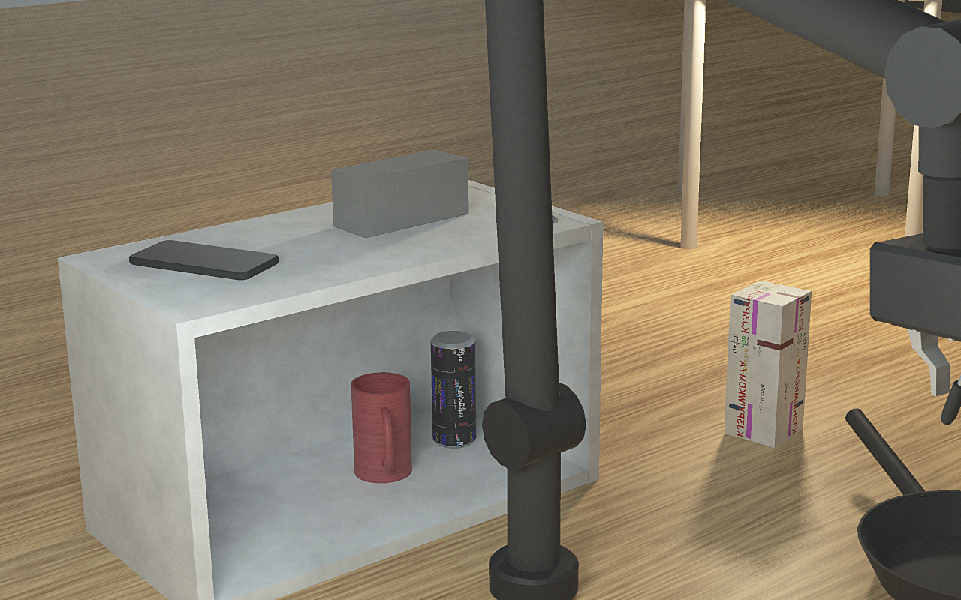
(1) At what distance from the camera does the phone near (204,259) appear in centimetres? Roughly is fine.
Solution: 154 cm
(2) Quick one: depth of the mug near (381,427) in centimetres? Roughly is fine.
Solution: 172 cm
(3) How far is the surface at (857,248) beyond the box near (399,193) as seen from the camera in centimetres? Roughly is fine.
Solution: 100 cm
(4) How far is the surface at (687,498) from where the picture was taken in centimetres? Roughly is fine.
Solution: 174 cm
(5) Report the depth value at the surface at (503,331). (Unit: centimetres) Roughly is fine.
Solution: 145 cm
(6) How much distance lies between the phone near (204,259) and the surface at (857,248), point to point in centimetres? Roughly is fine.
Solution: 145 cm
